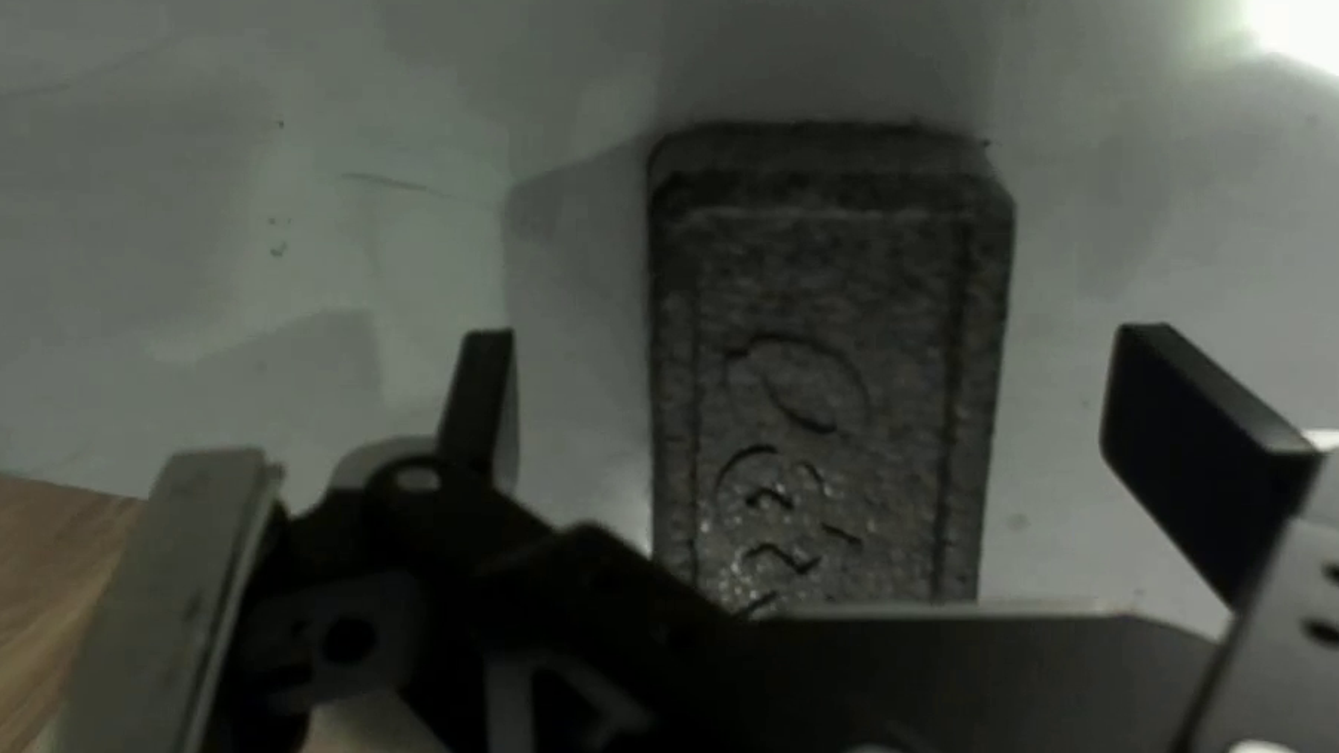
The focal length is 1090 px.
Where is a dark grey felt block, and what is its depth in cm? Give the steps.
Location: (839, 284)
Edges: (649, 368), (999, 368)
Apparent size = 999 - 649 = 350 px
Physical size ~ 4.8 cm
Depth = focal length * physical size / apparent size = 1090 * 4.8 / 350 = 14.9 cm
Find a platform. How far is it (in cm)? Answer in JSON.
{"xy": [120, 241], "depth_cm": 19.2}
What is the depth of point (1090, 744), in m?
0.082
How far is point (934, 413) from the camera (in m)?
0.151
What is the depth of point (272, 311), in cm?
19.1
